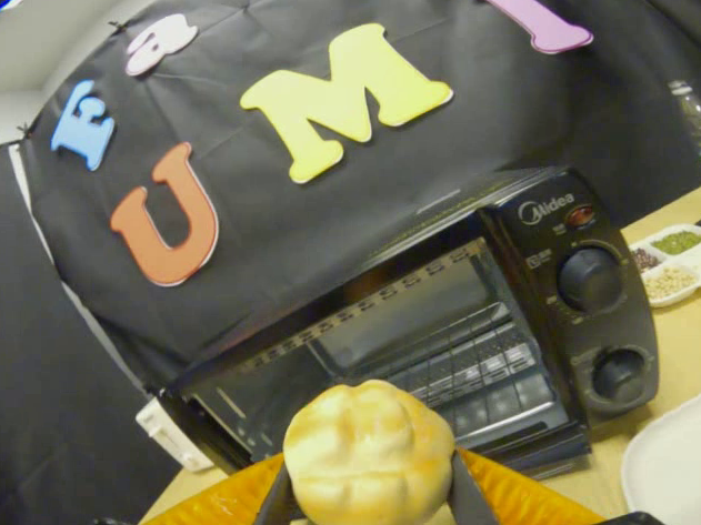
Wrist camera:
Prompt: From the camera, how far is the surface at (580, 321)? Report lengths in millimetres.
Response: Maybe 163mm.

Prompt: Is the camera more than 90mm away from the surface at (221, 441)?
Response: Yes.

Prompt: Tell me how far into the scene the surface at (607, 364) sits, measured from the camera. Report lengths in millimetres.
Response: About 166mm.

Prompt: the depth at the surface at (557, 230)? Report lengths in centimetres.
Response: Around 15.7cm.

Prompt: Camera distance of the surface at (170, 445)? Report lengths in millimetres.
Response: Maybe 457mm.

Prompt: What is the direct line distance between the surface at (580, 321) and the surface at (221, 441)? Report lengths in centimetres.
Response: That's roughly 24.6cm.

